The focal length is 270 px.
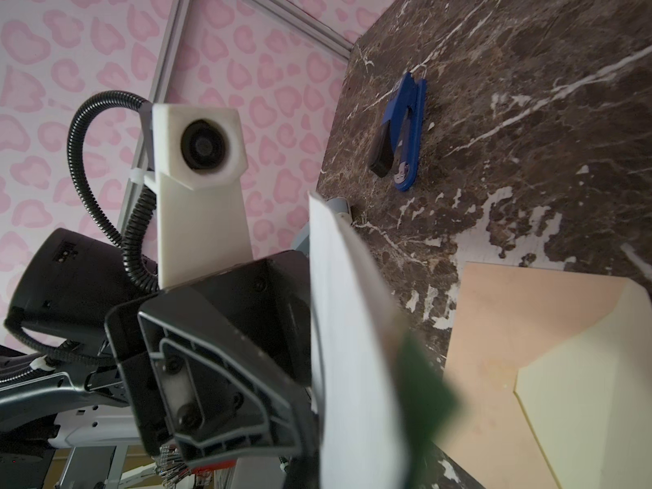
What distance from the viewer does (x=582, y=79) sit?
219 millimetres

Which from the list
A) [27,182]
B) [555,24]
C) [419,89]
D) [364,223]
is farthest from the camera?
[27,182]

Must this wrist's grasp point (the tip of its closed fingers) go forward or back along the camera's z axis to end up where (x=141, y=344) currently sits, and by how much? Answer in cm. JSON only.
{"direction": "forward", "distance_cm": 2.4}

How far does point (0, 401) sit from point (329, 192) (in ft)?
1.758

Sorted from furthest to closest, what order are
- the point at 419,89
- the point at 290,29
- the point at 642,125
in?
the point at 290,29
the point at 419,89
the point at 642,125

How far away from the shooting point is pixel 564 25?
240mm

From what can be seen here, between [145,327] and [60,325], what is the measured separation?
10.2 centimetres

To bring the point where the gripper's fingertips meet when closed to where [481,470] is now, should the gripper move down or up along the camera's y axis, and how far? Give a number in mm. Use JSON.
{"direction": "down", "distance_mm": 114}

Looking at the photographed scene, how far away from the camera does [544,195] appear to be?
0.224 meters

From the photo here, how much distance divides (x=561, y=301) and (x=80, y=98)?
2.766ft

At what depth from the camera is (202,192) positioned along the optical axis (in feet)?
0.413

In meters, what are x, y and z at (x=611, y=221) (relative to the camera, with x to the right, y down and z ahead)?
(0.186, -0.014, 0.185)

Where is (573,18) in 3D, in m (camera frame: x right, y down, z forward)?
(0.206, -0.177, 0.236)

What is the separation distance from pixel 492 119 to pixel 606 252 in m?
0.158

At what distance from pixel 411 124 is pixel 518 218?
0.663 feet

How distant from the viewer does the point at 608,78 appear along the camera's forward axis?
20.5 cm

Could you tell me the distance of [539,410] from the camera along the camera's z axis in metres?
0.194

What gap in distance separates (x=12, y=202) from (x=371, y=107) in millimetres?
745

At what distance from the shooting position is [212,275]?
0.416 ft

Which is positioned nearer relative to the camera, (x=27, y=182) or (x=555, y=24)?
(x=555, y=24)

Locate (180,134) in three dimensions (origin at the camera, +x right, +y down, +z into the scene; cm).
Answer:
(-6.1, -4.3, 11.3)

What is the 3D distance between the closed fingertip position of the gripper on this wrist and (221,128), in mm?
113

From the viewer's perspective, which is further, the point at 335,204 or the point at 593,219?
the point at 335,204

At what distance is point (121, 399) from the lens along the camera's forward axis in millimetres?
227

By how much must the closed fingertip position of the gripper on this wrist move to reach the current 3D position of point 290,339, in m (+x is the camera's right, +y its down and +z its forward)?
(-0.014, -0.005, 0.047)

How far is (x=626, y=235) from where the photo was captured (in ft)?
0.579

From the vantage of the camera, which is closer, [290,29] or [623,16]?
[623,16]
